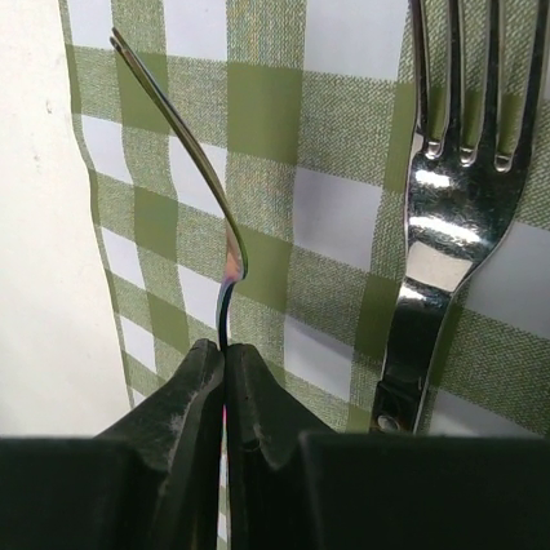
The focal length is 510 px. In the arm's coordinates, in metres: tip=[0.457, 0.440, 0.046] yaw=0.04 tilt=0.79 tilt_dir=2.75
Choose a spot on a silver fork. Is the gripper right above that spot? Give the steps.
Silver fork: at (462, 191)
Going straight down, the gripper lands at: (276, 314)
Gap right in the image: about 0.048 m
Gap up in the image: about 0.056 m
Image right, in the arm's axes = (cos(yaw), sin(yaw)) = (cos(0.04), sin(0.04)) = (0.999, 0.040)
Image up, in the arm's axes = (-sin(yaw), cos(yaw)) = (-0.040, 0.999)
Move = gap right * image right + gap up * image up = 0.048 * (0.999, 0.040) + 0.056 * (-0.040, 0.999) = (0.046, 0.058) m
Goal = tip + move = (0.457, 0.440) + (0.046, 0.058) = (0.503, 0.498) m
Length of the move = sqrt(0.046^2 + 0.058^2) = 0.074 m
Lined up (within 0.02 m)? 0.074 >= 0.02, so no
